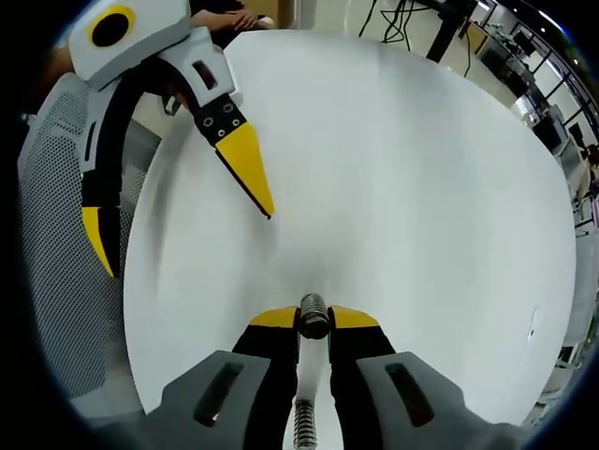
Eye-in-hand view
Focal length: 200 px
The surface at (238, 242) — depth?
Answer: about 14.5 cm
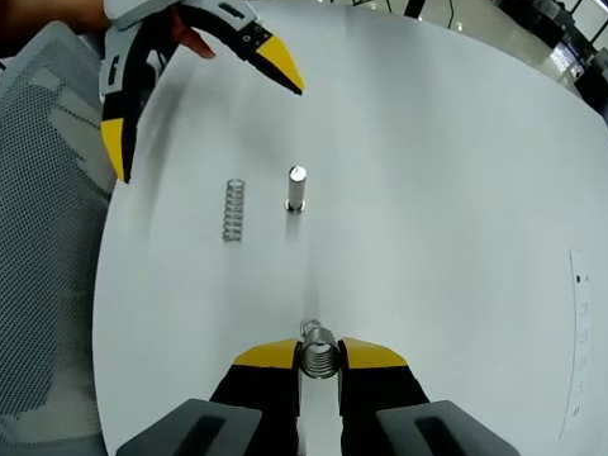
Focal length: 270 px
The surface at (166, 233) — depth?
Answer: about 21.4 cm
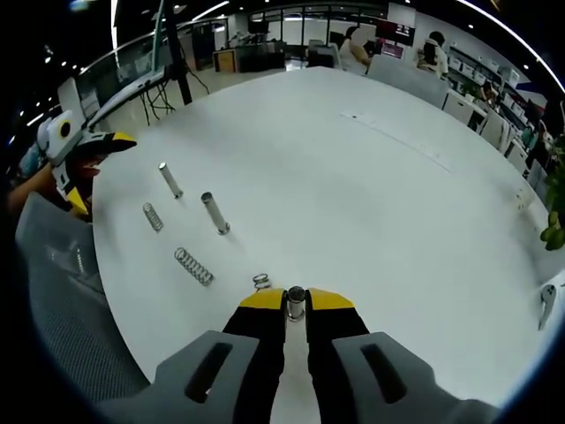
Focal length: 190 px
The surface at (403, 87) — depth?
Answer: about 71.7 cm
